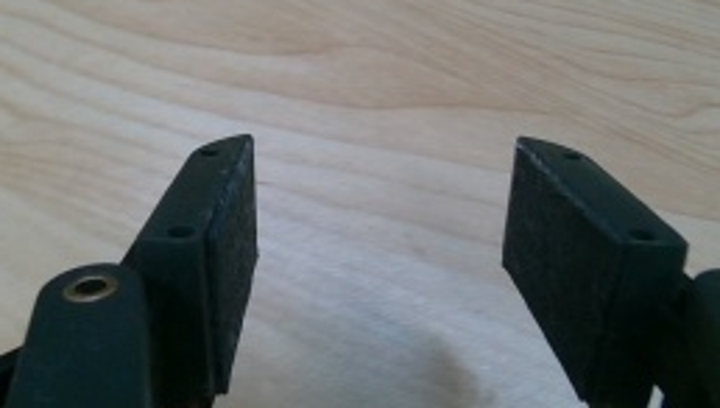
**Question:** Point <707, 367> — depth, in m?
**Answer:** 0.064 m

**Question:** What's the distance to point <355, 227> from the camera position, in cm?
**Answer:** 14.1 cm

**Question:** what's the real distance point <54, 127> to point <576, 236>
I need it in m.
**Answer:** 0.129 m

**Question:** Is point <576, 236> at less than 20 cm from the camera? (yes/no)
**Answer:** yes

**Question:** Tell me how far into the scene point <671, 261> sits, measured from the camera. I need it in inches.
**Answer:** 2.8 in

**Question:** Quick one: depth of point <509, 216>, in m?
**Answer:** 0.107 m

